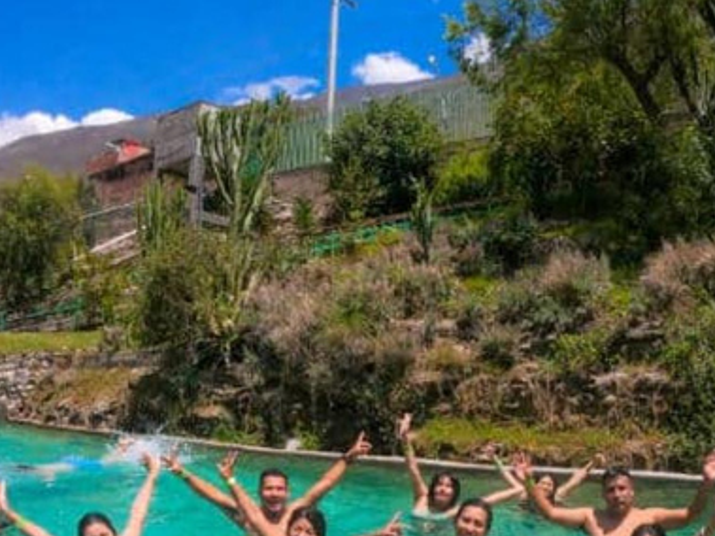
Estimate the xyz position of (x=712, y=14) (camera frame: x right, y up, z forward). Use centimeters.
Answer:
(821, 587, 2281)

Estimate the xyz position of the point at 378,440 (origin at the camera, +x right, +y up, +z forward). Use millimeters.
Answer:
(354, -2913, 16716)

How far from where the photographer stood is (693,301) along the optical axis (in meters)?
15.3

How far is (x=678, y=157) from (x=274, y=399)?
10206 mm

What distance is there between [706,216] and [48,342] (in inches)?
634

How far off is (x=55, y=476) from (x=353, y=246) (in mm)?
12648

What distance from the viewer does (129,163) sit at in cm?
4627

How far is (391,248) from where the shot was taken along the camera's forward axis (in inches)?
859

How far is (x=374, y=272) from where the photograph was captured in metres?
19.6

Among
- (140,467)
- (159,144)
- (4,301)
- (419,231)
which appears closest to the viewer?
(140,467)

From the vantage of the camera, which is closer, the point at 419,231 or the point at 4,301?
the point at 419,231

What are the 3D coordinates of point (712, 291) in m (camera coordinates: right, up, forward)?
(5.60, -0.37, 15.49)

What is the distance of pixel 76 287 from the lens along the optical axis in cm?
3038

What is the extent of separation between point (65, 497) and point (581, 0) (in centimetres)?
1535

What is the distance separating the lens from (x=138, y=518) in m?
7.90

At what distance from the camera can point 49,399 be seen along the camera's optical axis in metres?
22.4

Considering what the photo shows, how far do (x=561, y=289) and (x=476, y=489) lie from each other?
4889 millimetres

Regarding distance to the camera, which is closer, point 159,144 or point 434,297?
point 434,297

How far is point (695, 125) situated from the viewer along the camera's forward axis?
21.7m

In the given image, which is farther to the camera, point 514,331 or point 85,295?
point 85,295

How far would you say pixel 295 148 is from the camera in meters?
37.5

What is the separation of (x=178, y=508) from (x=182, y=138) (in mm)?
30442

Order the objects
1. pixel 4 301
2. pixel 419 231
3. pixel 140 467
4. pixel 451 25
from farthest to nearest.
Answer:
pixel 4 301 → pixel 451 25 → pixel 419 231 → pixel 140 467
